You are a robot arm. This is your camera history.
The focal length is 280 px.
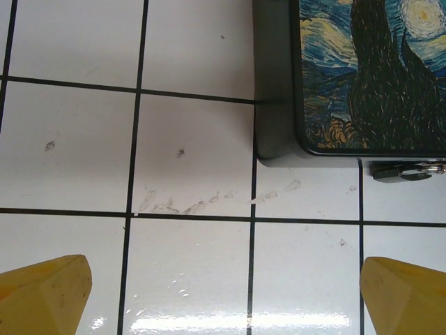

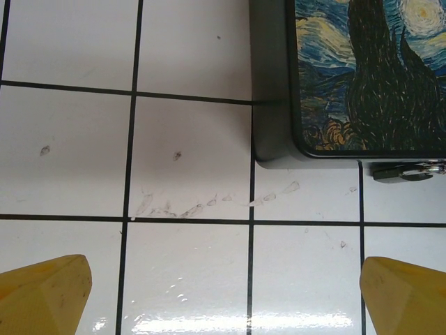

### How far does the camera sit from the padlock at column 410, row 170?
20.4 cm

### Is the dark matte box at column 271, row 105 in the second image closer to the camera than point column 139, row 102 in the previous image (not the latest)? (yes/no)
Yes

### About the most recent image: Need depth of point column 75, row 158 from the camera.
21.1 cm

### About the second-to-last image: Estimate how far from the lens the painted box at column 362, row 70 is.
16.1 cm

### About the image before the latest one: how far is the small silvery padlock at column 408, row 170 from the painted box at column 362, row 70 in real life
9.6 cm

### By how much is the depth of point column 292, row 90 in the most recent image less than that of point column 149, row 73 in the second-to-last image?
7.7 cm

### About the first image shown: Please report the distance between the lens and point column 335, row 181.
24.5 cm

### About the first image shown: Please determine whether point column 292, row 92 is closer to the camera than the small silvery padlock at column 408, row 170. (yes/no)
Yes

